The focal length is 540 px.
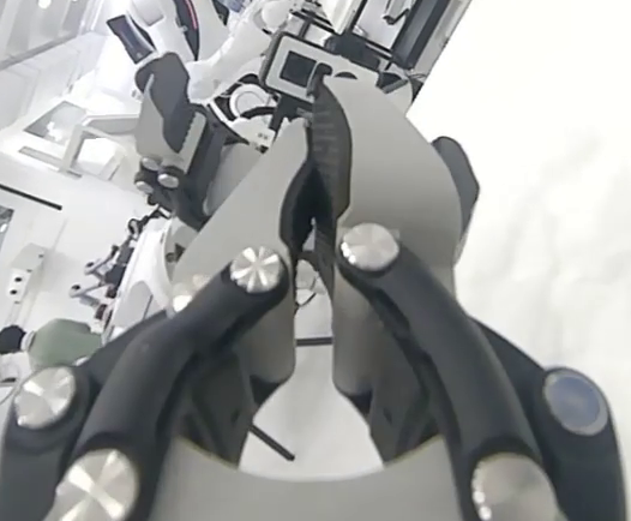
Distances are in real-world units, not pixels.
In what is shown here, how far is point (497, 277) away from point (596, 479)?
0.317 meters

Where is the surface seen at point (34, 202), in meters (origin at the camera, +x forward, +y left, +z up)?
(5.375, 2.689, 0.626)

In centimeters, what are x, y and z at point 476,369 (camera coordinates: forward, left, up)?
(7.4, -2.1, -1.3)

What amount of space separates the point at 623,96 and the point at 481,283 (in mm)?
160

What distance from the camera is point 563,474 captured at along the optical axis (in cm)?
6.8

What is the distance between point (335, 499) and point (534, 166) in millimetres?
332

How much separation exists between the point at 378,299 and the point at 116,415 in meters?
0.038

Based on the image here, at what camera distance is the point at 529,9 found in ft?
1.302

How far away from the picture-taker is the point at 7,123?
17.714ft

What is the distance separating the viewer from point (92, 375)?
8.5 cm

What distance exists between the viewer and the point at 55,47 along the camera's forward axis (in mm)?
5496

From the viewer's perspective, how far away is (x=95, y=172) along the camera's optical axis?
5.395 metres

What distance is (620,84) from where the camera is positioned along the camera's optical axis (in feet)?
0.937

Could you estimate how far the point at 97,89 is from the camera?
5.557m

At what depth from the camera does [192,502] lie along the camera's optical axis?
2.68 inches

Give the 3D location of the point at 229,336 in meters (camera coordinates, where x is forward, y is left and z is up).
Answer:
(0.084, 0.012, -0.010)
